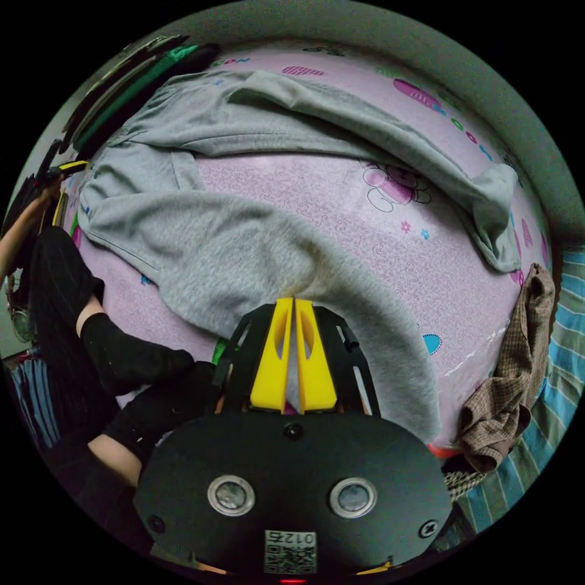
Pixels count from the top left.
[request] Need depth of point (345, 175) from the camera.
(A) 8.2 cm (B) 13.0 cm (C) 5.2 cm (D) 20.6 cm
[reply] (D) 20.6 cm
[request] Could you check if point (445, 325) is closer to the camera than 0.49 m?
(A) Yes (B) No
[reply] (A) Yes
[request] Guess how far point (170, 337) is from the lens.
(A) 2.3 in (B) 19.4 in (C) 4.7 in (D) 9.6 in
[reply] (D) 9.6 in
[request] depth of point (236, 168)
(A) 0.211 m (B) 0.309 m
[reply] (A) 0.211 m
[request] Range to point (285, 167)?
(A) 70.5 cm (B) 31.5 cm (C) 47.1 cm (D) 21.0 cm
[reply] (D) 21.0 cm
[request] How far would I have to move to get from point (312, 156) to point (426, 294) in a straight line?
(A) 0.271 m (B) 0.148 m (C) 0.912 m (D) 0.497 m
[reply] (A) 0.271 m
